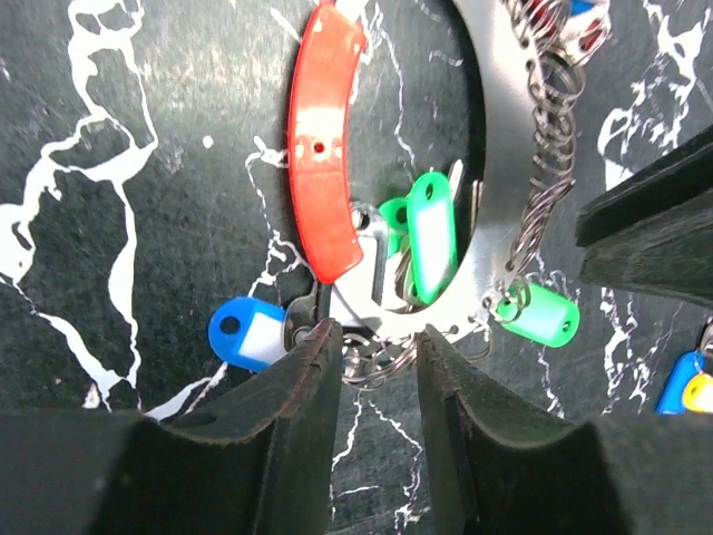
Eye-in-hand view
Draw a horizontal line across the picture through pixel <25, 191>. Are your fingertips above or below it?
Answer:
In the picture, the fingertips are below pixel <25, 191>.
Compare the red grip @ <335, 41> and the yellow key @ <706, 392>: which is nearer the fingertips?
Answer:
The red grip is closer.
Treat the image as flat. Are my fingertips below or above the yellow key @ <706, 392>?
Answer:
The fingertips appear above the yellow key @ <706, 392> in the image.
